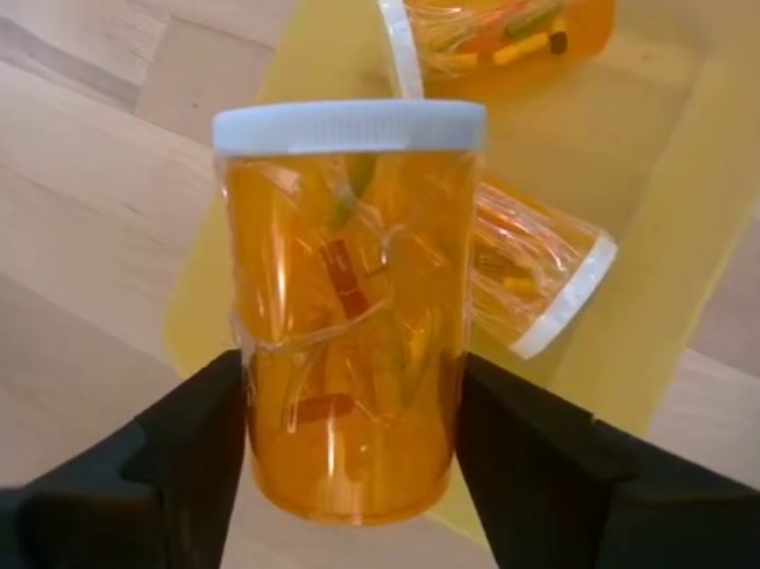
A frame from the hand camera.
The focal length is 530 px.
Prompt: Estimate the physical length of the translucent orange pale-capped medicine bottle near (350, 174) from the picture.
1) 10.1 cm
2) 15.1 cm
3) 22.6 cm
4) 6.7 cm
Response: 4

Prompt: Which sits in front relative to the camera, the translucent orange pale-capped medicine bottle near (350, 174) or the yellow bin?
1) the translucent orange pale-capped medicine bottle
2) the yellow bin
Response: 1

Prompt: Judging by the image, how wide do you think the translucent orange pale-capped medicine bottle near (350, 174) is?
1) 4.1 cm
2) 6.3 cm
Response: 1

